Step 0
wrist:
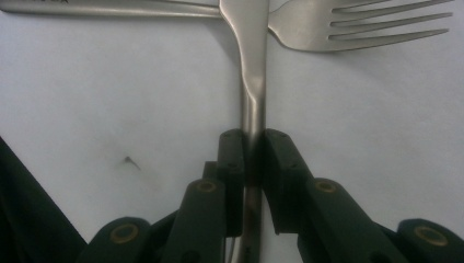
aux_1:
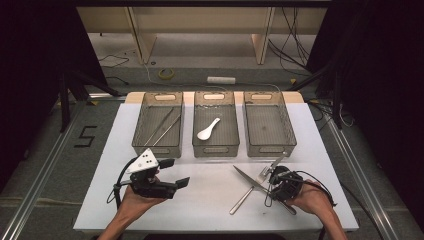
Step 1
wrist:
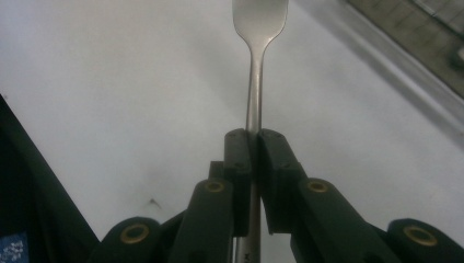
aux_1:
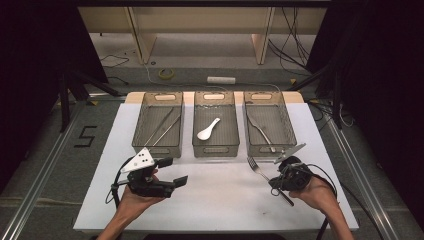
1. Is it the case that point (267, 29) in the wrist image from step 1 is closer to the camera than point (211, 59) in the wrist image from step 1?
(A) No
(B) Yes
(B) Yes
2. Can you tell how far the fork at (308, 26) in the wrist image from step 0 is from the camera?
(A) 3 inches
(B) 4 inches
(B) 4 inches
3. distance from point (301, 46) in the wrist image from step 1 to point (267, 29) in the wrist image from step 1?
3 inches
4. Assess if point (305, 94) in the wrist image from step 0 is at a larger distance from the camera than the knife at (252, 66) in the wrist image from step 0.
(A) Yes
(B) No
(A) Yes
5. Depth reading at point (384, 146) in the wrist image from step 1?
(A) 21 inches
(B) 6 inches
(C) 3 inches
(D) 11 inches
(B) 6 inches
